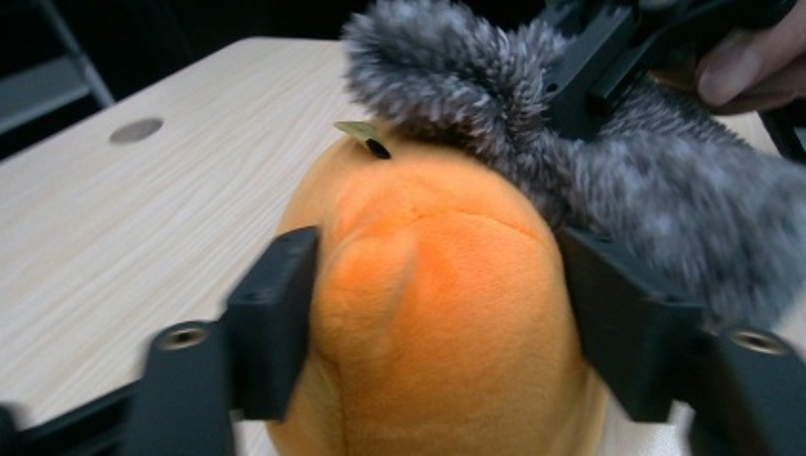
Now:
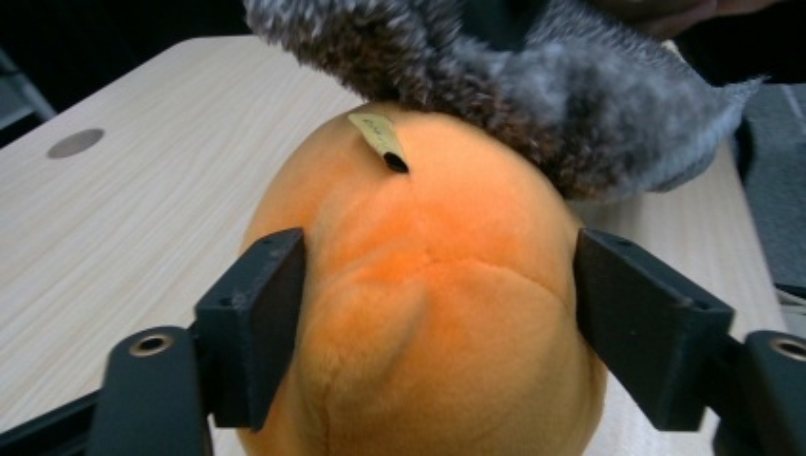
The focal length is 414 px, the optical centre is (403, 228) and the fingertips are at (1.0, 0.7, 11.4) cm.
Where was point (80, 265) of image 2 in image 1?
[132, 251]
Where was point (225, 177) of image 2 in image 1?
[276, 178]
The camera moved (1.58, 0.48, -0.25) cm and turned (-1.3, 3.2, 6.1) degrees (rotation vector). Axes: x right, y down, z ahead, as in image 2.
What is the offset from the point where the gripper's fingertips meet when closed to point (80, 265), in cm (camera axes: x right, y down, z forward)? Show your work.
Same point in image 1: (132, 251)
Lens distortion: small
Without the rotation = (132, 251) rotated by (1.3, -3.2, -6.1) degrees = (102, 273)
Shift in x = 102 - 80 = 22 px
Pixels from centre = 102 - 403 = -301 px
Depth = (focal length * move right - pixels from centre * move ahead) / shift = (414 * 1.58 - (-301) * (-0.25)) / 22 = (654.12 - 75.25) / 22 = 578.87 / 22 = 26.3 cm
Right of the camera ~ -20.7 cm
Down from the camera ~ 2.4 cm
From the fingertips = (right, down, depth) - fingertips = (-20.7, 2.4, 26.3) - (1.0, 0.7, 11.4) = (-21.7, 1.7, 14.9) cm
Between the fingers? no
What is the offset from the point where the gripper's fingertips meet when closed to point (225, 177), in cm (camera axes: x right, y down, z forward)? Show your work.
Same point in image 1: (276, 178)
Lens distortion: small
Without the rotation = (276, 178) rotated by (1.3, -3.2, -6.1) degrees = (245, 183)
Shift in x = 245 - 225 = 20 px
Pixels from centre = 245 - 403 = -158 px
Depth = (focal length * move right - pixels from centre * move ahead) / shift = (414 * 1.58 - (-158) * (-0.25)) / 20 = (654.12 - 39.5) / 20 = 614.62 / 20 = 30.7 cm
Right of the camera = (x - centre x) * depth / focal length = (225 - 403) * 30.7 / 414 = -13.2 cm
Down from the camera = (y - centre y) * depth / focal length = (177 - 228) * 30.7 / 414 = -3.8 cm
From the fingertips = (right, down, depth) - fingertips = (-13.2, -3.8, 30.7) - (1.0, 0.7, 11.4) = (-14.2, -4.5, 19.3) cm
Between the fingers? no
